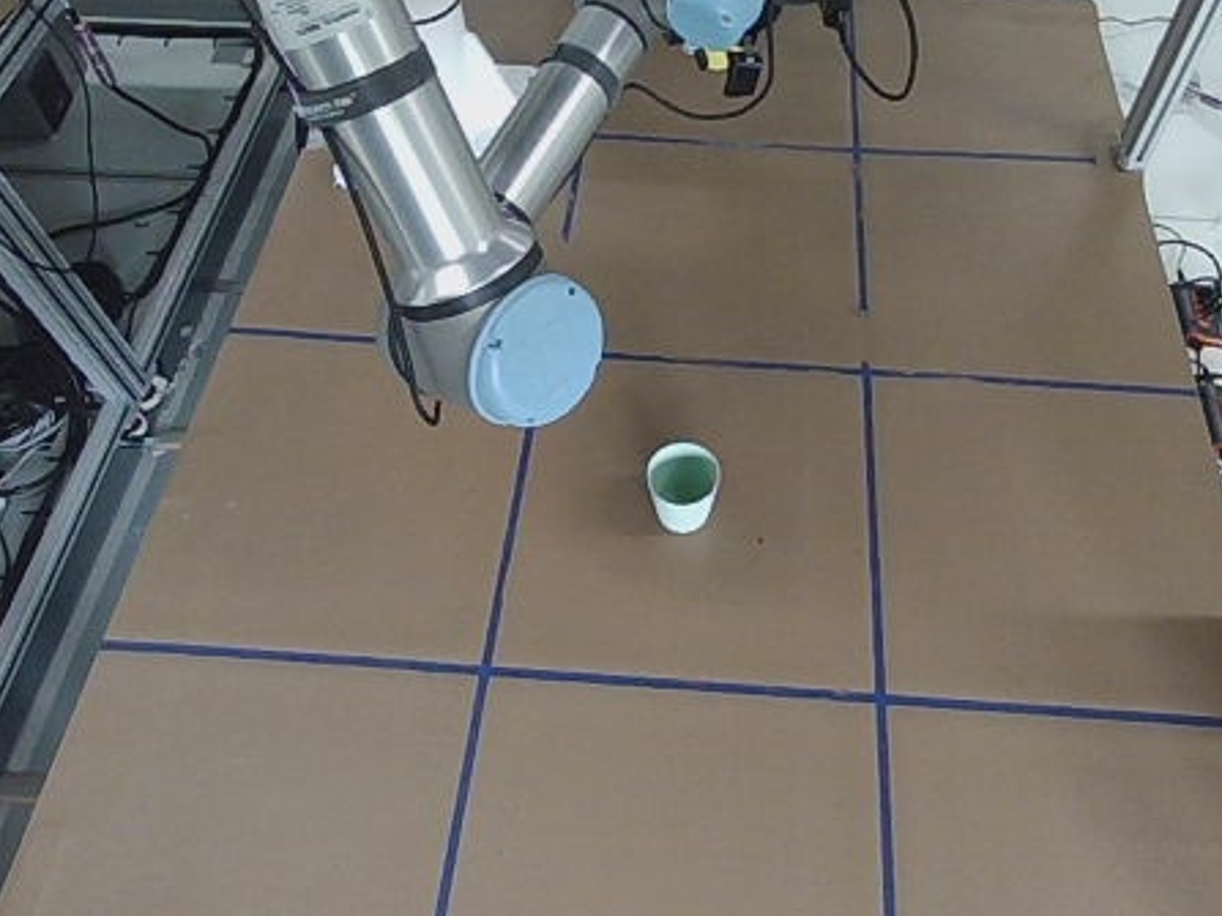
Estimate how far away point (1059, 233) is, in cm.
137.2
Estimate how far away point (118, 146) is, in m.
2.523
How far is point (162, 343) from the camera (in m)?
2.204
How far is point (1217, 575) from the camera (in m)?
1.084
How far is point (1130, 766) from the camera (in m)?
0.970
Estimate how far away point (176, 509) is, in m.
1.124
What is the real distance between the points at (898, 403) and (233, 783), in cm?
81.6
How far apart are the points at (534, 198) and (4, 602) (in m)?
1.527
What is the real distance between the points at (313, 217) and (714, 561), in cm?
74.7
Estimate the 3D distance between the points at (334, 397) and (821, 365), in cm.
59.4
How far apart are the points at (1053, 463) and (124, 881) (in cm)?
103.4
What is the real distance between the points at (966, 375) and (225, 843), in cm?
93.6
